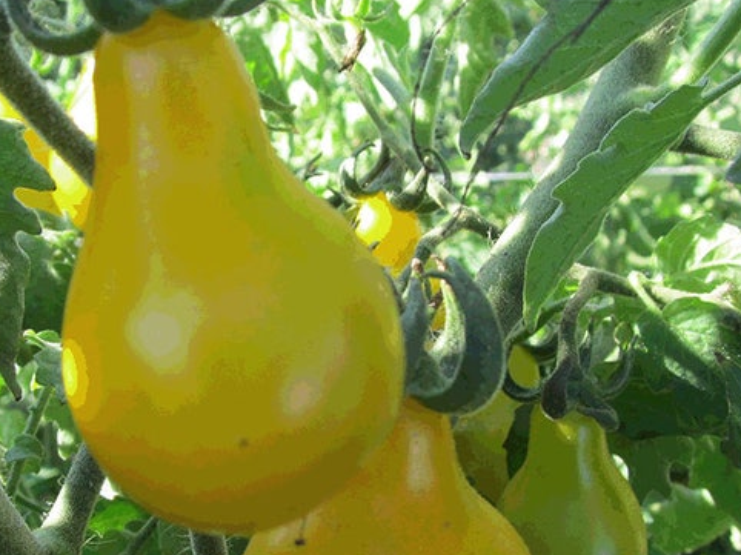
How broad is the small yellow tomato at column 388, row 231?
I'd say 0.013 m.

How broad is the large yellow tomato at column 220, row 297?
I'd say 0.034 m.

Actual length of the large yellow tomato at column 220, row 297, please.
I'd guess 0.055 m.

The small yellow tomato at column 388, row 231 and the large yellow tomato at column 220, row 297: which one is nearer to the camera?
The closer one is the large yellow tomato.

